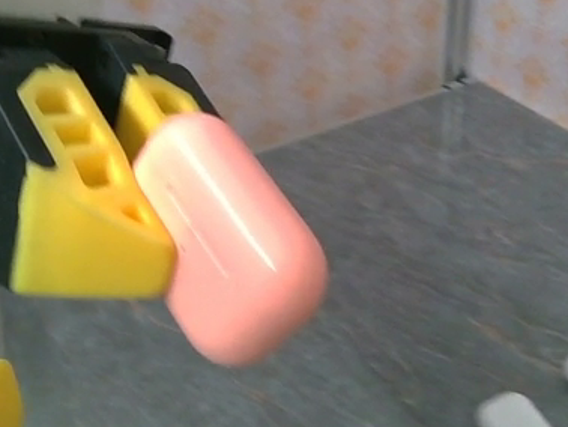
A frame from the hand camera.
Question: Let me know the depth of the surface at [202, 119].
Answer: 5.8in

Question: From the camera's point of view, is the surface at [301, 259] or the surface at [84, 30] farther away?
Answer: The surface at [84, 30]

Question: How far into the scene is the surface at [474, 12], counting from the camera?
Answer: 34.5in

